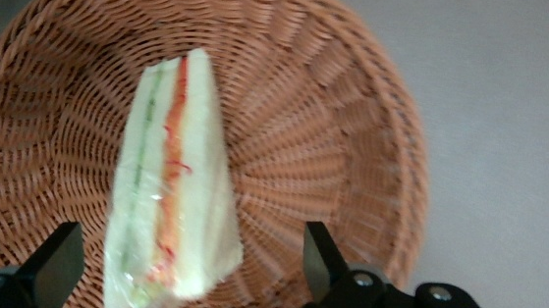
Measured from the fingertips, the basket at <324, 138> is thirteen centimetres away.
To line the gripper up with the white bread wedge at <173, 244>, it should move two centimetres left and one centimetre down.
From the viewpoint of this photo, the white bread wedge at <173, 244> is eighteen centimetres away.
